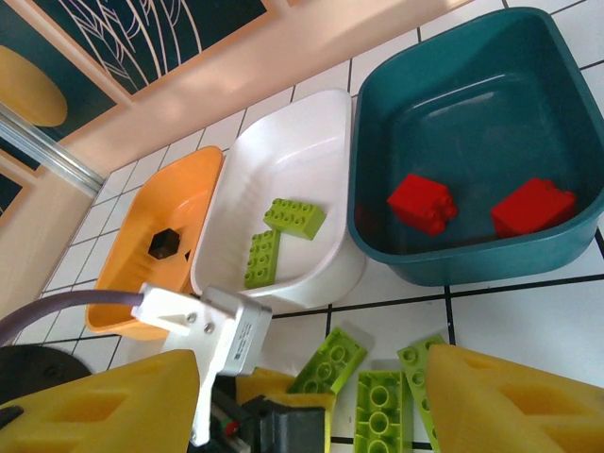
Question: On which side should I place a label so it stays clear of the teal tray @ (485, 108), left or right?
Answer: Left

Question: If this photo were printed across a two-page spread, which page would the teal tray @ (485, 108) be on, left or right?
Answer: Right

